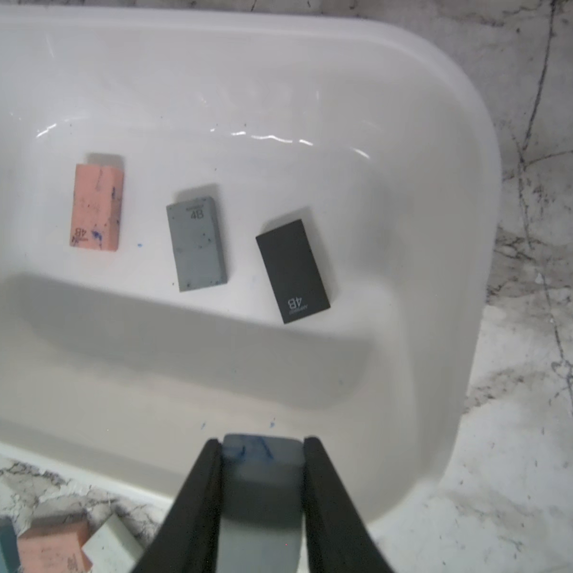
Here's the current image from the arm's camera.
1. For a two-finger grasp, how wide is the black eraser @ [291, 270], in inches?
1.0in
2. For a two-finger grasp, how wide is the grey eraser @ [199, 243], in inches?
1.0in
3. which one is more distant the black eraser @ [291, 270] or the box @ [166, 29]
the black eraser
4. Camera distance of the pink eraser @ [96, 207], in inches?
7.0in
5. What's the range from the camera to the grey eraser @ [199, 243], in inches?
6.6in
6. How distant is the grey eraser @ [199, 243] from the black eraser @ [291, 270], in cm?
5.0cm
